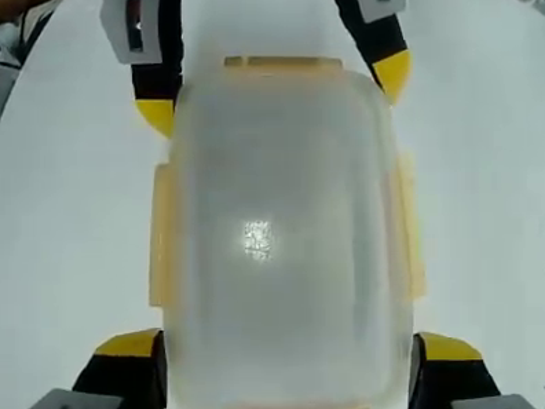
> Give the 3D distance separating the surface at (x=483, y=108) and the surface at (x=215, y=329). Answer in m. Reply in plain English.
Roughly 0.303 meters.
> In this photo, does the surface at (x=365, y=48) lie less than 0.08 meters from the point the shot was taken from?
no
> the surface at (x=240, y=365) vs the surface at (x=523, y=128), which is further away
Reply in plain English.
The surface at (x=523, y=128) is further.
